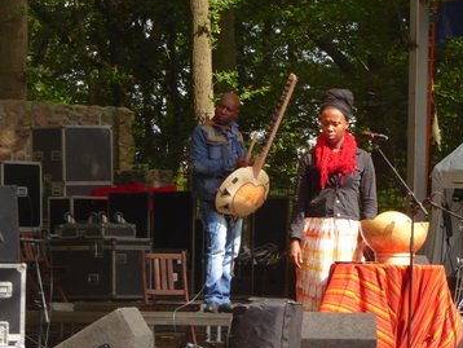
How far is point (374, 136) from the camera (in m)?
17.225
